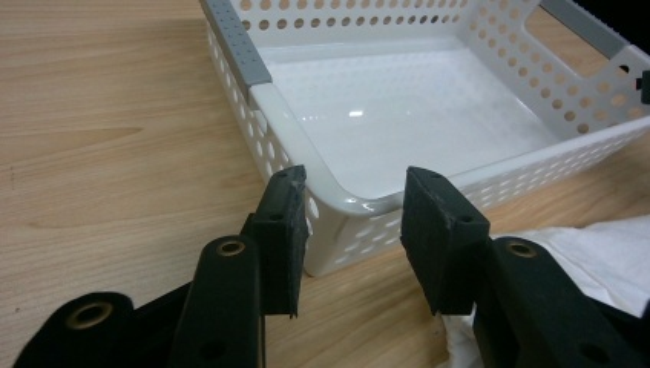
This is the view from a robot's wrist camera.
At what distance from the camera does the basket at (399, 115) appear? Round it. Reply in plain English.
Answer:
Its depth is about 10 in.
From where this photo was taken, how far away is the spot at (276, 195)? Round it. Reply in plain English.
Answer:
About 3 in from the camera.
Tell me the distance from the viewpoint to the spot at (232, 124). Round it. Reply in plain English.
Answer:
Its depth is about 9 in.
Can you tell me which is farther away, the spot at (397, 75) or the spot at (488, 305)? Reply in plain English.
Answer:
The spot at (397, 75) is the more distant one.
For this image, is the spot at (466, 212) less than 7 in away from the camera? (yes/no)
Answer:
yes
Looking at this photo, what's the depth of the spot at (112, 282)? Round it. Reply in plain English.
Answer:
Roughly 6 in.
Estimate the distance that separates the spot at (276, 195) and the basket at (399, 115). Round it. Reply in plain English.
Answer:
About 8 in, straight-line.
